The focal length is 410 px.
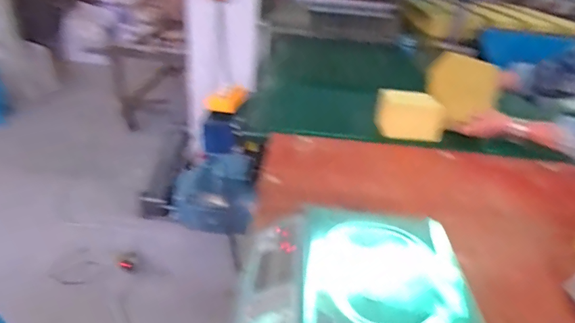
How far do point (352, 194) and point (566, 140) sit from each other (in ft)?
1.812

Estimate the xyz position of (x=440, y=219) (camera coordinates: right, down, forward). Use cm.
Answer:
(32.8, 12.4, 87.5)

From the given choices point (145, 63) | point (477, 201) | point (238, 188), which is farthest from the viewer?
point (145, 63)

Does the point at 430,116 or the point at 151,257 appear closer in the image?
the point at 430,116

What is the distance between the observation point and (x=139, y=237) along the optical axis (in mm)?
1783

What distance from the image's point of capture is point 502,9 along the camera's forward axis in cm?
248.1

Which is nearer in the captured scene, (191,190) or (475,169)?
(475,169)

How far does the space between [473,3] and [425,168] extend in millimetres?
1884

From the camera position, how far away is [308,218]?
70.5 cm

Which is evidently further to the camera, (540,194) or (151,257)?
(151,257)

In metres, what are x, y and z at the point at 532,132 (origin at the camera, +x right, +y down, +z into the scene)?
(0.637, -0.076, 1.058)

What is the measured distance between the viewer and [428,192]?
0.973 meters

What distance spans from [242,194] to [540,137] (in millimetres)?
1047

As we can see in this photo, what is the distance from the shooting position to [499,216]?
0.924 m

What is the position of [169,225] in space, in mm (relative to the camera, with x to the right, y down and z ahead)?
(-526, 285, 1815)

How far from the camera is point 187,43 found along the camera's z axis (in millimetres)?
2377

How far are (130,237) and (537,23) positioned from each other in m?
2.561

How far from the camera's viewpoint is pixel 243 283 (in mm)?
661

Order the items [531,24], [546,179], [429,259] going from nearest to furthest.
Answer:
[429,259] → [546,179] → [531,24]

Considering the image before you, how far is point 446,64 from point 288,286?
1.049 m

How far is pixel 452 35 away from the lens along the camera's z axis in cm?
265.5

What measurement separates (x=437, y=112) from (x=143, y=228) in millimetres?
1318

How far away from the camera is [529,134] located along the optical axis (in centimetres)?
106.6
